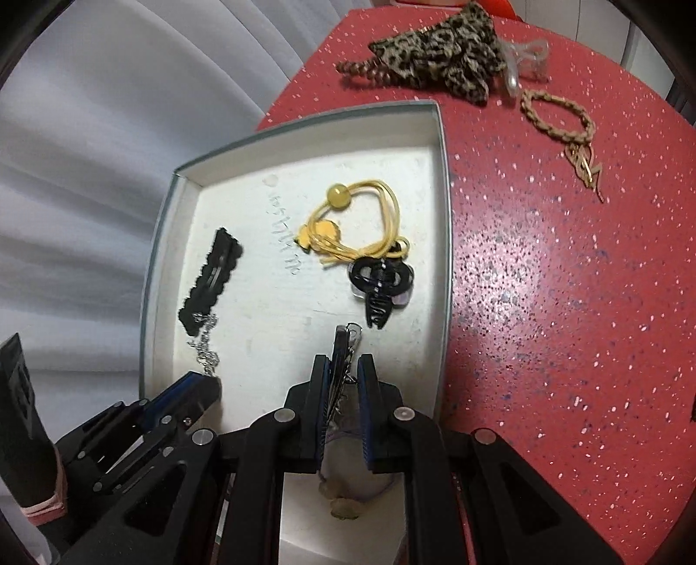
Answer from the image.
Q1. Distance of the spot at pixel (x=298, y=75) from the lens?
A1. 0.20 meters, roughly.

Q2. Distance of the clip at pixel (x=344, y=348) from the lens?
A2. 0.13 meters, roughly.

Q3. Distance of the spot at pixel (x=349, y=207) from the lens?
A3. 0.15 meters, roughly.

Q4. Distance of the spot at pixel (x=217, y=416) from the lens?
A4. 0.16 meters, roughly.

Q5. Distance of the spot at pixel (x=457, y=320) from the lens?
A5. 0.12 meters, roughly.

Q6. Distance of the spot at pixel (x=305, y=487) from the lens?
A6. 0.13 meters, roughly.

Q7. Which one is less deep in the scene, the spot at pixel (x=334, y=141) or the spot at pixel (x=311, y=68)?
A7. Looks like the spot at pixel (x=334, y=141).

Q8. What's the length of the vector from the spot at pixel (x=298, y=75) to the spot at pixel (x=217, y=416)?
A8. Roughly 0.31 meters.

